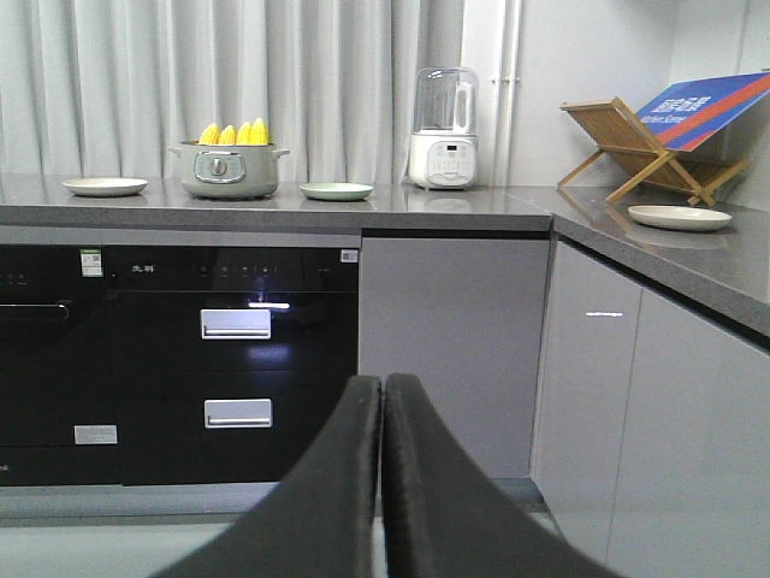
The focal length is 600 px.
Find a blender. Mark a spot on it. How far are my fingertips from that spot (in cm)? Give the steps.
Where the fingertips would meet: pixel (386, 419), depth ≈ 12.0 cm
Blender: pixel (444, 128), depth ≈ 189.5 cm
Ahead = object depth - fingertip depth = 189.5 - 12.0 = 177.5 cm
Right of the fingertips ≈ 18.6 cm
Down from the fingertips ≈ -48.0 cm
Distance = sqrt(ahead^2 + right^2 + down^2) = sqrt(177.5^2 + 18.6^2 + (-48.0)^2) = 184.8 cm
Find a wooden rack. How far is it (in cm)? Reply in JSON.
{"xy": [632, 149], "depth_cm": 173.2}
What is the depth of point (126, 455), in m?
1.517
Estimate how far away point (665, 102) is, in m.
1.908
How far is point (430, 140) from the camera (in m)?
1.812
